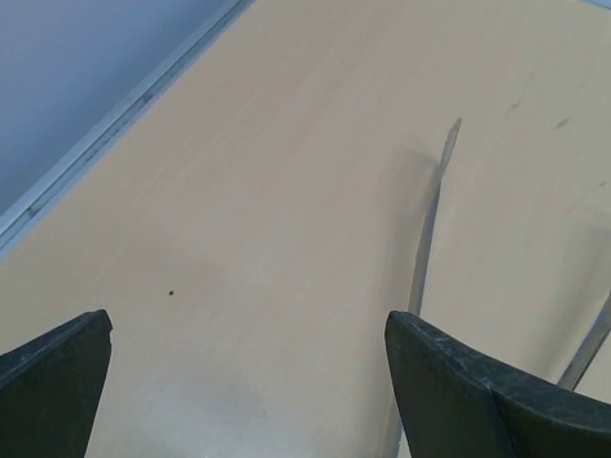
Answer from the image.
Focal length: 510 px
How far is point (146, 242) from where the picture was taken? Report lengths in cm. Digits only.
28.9
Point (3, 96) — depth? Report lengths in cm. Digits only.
29.6
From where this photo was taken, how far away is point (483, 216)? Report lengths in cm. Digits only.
32.1
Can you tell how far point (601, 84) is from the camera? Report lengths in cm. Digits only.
40.7
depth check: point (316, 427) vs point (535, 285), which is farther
point (535, 285)
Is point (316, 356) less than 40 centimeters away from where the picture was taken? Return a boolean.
True
